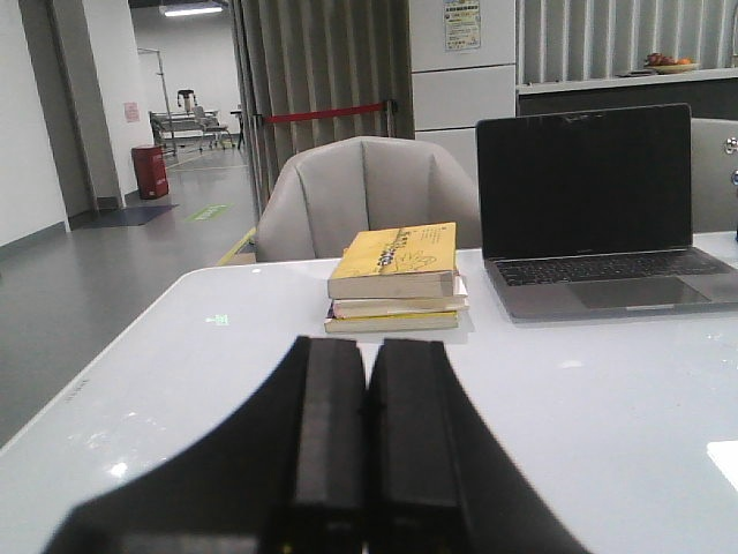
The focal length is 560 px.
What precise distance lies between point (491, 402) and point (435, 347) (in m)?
0.413

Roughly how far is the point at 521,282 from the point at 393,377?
0.677 m

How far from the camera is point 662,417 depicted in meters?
0.457

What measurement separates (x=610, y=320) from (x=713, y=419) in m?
0.193

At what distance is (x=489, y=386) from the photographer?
1.716 ft

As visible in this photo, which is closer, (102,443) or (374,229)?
(102,443)

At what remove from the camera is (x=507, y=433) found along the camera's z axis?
0.452m

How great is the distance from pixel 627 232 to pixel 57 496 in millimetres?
766

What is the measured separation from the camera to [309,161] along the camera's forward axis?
1.222 m

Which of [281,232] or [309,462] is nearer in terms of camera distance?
[309,462]

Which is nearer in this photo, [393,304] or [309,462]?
[309,462]

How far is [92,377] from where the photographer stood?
2.008 ft

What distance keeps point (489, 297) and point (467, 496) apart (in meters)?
0.674

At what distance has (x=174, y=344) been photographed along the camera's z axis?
2.217 ft

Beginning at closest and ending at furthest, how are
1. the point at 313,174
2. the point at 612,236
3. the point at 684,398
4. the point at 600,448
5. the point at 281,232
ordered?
the point at 600,448 < the point at 684,398 < the point at 612,236 < the point at 281,232 < the point at 313,174

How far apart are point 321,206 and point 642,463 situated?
0.891 meters

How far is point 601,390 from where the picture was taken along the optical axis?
1.643 ft

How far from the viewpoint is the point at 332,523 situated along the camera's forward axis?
7.2cm

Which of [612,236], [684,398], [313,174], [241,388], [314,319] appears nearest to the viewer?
[684,398]

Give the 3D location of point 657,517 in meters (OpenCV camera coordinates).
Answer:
(0.181, 0.167, 0.358)

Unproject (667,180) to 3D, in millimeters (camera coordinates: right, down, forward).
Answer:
(428, -102, 822)

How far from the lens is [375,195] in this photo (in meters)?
1.237

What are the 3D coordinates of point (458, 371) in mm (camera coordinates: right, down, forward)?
(86, 117, 553)
